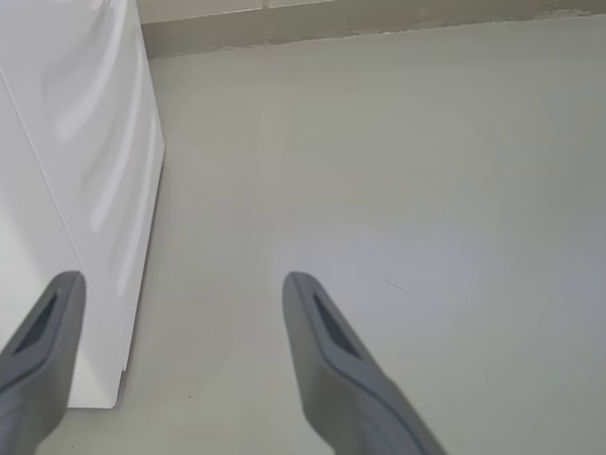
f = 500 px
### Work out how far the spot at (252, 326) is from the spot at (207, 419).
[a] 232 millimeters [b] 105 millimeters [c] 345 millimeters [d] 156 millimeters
[b] 105 millimeters

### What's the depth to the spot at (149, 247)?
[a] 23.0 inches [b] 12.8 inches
[a] 23.0 inches

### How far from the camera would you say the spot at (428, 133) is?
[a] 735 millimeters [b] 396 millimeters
[a] 735 millimeters

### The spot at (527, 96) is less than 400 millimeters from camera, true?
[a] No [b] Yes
[a] No

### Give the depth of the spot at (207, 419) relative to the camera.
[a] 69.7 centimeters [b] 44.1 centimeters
[b] 44.1 centimeters

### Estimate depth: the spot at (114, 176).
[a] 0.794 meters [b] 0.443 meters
[b] 0.443 meters

